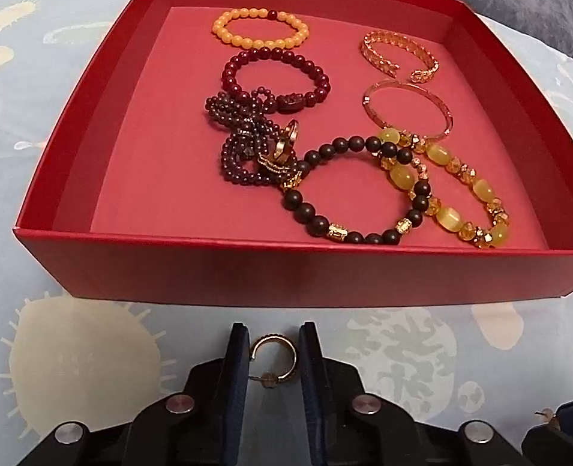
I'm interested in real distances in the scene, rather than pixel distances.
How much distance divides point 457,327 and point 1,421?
183 mm

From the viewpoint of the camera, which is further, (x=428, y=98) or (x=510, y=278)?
(x=428, y=98)

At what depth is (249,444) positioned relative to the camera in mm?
107

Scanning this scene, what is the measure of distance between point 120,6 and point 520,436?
0.384 m

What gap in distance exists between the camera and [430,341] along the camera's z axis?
135mm

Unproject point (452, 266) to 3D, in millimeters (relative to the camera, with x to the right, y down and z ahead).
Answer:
(52, 10, 107)

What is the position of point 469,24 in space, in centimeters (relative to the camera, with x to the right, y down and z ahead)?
(14.8, -16.6, 23.6)

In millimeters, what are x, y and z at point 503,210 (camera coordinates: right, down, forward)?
(114, -12, 171)

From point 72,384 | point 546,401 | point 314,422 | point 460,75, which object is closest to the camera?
point 314,422

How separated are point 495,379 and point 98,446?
0.485 ft

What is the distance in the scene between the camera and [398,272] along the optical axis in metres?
0.108

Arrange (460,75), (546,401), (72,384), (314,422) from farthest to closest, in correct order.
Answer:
(460,75) → (546,401) → (72,384) → (314,422)

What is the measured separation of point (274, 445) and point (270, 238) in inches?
3.11

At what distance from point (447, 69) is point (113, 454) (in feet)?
1.007

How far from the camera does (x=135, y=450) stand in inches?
2.37

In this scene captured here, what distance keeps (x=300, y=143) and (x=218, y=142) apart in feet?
0.131

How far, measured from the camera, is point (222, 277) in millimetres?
107

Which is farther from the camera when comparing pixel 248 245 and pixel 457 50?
pixel 457 50

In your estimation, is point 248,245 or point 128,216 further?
point 128,216

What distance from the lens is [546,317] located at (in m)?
0.150

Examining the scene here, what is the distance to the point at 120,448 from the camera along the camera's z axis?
66 mm

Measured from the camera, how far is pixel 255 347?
12.4 cm

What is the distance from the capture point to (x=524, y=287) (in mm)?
134
